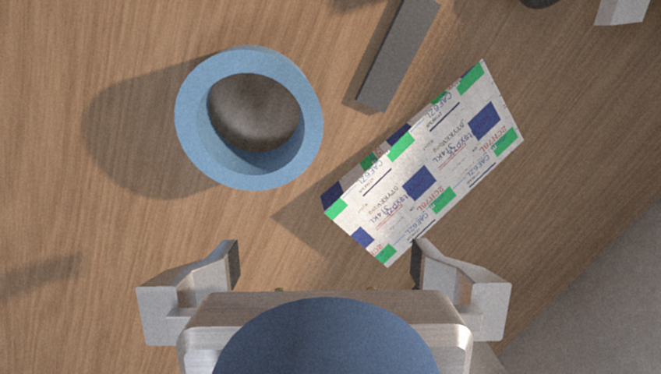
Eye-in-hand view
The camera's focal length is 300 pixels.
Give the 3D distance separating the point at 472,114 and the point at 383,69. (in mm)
104 mm
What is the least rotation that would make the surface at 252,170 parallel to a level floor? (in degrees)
90 degrees
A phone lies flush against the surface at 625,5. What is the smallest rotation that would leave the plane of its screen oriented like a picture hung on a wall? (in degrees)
90 degrees
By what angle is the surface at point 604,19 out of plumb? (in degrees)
0 degrees
